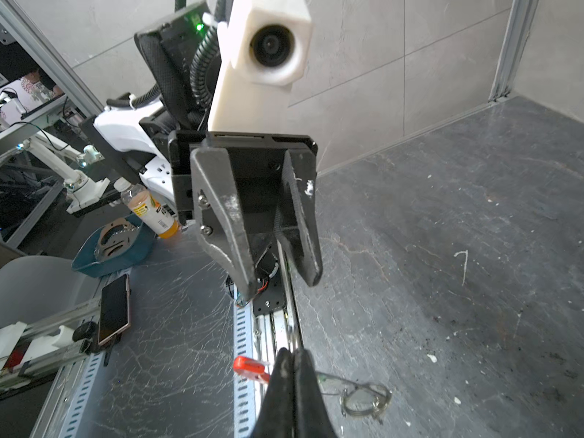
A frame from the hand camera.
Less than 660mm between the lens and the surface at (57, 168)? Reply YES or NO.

NO

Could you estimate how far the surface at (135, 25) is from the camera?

about 500mm

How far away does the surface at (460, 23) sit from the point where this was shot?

about 599mm

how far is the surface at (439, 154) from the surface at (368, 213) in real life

about 242mm

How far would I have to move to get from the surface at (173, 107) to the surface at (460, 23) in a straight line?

about 742mm

